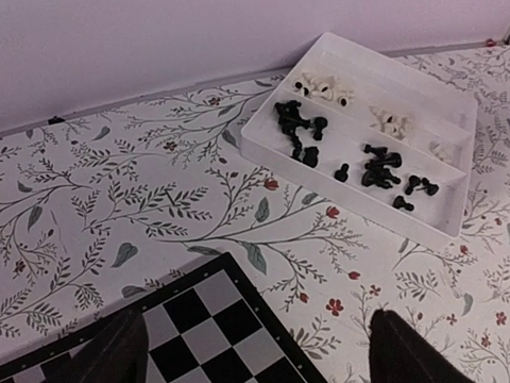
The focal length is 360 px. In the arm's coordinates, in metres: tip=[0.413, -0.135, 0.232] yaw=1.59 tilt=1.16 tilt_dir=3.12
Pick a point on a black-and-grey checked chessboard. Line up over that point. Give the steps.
Black-and-grey checked chessboard: pixel (223, 351)
Going straight down, the gripper lands at: (233, 379)
Offset right in the image ≈ -0.009 m
Offset up in the image ≈ 0.024 m
Image right, in the arm's axes = (cos(yaw), sin(yaw)) = (cos(1.59), sin(1.59)) = (-0.019, 1.000)
Image up, in the arm's axes = (-sin(yaw), cos(yaw)) = (-1.000, -0.019)
Move = offset right · image right + offset up · image up = -0.009 · (-0.019, 1.000) + 0.024 · (-1.000, -0.019) = (-0.024, -0.009) m
Target = tip + move = (0.413, -0.135) + (-0.024, -0.009) = (0.389, -0.144) m
Length of the move = √((-0.024)² + (-0.009)²) = 0.026 m
Lined up before the move (within 0.02 m)? 0.026 ≥ 0.02, so no
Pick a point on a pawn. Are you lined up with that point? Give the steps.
Pawn: pixel (343, 167)
Going straight down, the gripper lands at: (233, 379)
Offset right in the image ≈ 0.120 m
Offset up in the image ≈ 0.230 m
Image right, in the arm's axes = (cos(yaw), sin(yaw)) = (cos(1.59), sin(1.59)) = (-0.019, 1.000)
Image up, in the arm's axes = (-sin(yaw), cos(yaw)) = (-1.000, -0.019)
Move = offset right · image right + offset up · image up = 0.120 · (-0.019, 1.000) + 0.230 · (-1.000, -0.019) = (-0.232, 0.116) m
Target = tip + move = (0.413, -0.135) + (-0.232, 0.116) = (0.181, -0.019) m
Length of the move = √((-0.232)² + 0.116²) = 0.259 m
Lined up (within 0.02 m)? 0.259 ≥ 0.02, so no
